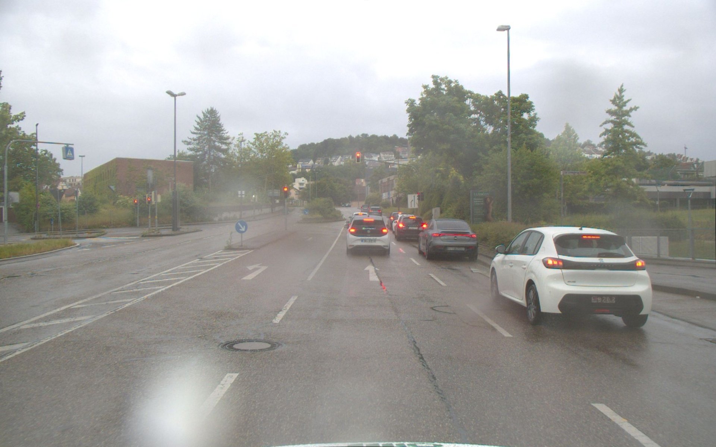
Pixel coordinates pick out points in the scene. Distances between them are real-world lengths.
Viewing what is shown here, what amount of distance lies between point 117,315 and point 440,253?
46.6ft

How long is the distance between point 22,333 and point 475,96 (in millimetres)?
36515

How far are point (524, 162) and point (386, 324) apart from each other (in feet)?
77.1

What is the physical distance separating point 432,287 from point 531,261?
415 cm

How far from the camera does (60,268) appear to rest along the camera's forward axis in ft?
60.6

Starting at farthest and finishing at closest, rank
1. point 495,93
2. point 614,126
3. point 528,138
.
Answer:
1. point 614,126
2. point 495,93
3. point 528,138

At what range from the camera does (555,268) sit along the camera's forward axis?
8.64 meters

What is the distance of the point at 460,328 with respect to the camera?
28.4 feet

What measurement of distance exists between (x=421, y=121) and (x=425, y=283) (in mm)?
26008

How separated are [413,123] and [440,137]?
2.04 m

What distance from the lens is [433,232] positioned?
22082mm

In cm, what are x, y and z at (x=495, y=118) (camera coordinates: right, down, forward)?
(909, -671, 4164)

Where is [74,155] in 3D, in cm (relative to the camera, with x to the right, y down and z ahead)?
(-2023, -431, 4211)

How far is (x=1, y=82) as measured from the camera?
24.3 meters

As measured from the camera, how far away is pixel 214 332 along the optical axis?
8.15 meters

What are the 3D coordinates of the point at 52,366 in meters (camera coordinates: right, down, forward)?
(-3.27, 1.47, 6.32)

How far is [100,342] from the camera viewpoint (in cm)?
747

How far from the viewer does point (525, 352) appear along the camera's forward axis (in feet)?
23.2

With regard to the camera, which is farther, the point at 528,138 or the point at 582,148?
the point at 582,148

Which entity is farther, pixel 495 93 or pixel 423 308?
pixel 495 93

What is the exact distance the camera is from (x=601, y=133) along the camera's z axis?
45.6 meters

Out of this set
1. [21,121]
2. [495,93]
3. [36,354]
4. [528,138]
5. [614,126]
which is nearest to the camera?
[36,354]

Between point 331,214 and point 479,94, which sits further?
point 331,214
